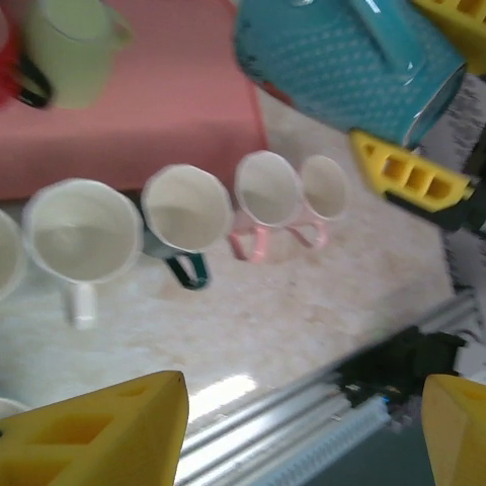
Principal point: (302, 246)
Tell me the x, y and z of the mug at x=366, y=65 as seen from the camera, in inches, with x right, y up, z backward.
1.1, 3.2, -7.0
Relative to the point where the closed fingertips meet, find the position of the thick handle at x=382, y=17 along the camera axes x right, y up, z backward. Give the answer in inches.
1.2, 5.0, -2.5
